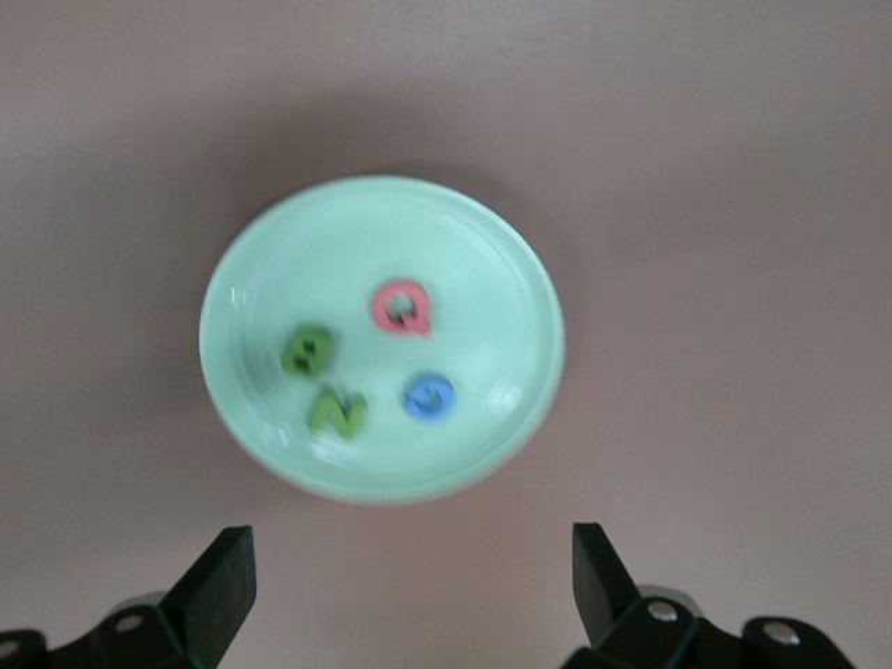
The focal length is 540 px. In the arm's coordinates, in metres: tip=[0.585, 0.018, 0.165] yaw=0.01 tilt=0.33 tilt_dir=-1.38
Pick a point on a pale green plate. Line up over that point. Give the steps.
Pale green plate: at (311, 264)
Going straight down, the gripper lands at: (409, 318)
Error right in the image ~ -0.052 m
Error up in the image ~ 0.035 m
Image right, in the arm's axes = (cos(yaw), sin(yaw)) = (cos(0.01), sin(0.01)) = (1.000, 0.010)
Image up, in the arm's axes = (-sin(yaw), cos(yaw)) = (-0.010, 1.000)
Move = error right * image right + error up * image up = -0.052 * (1.000, 0.010) + 0.035 * (-0.010, 1.000) = (-0.052, 0.034) m
Target = tip + move = (0.585, 0.018) + (-0.052, 0.034) = (0.533, 0.052) m
Length of the move = sqrt((-0.052)**2 + 0.034**2) = 0.062 m
Lined up already (within 0.02 m)? 0.062 >= 0.02, so no
